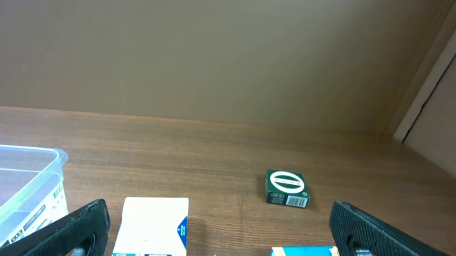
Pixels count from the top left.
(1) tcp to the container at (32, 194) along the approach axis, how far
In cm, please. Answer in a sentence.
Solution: The remaining forward travel before the fingers are even with the container at (32, 194) is 9.8 cm.
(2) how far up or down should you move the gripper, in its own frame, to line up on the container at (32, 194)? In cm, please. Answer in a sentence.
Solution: The up/down offset of the container at (32, 194) from the tool axis, in gripper coordinates, is 7.8 cm down.
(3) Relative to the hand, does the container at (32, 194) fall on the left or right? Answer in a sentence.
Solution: With the gripper as reference, the container at (32, 194) sits to the left.
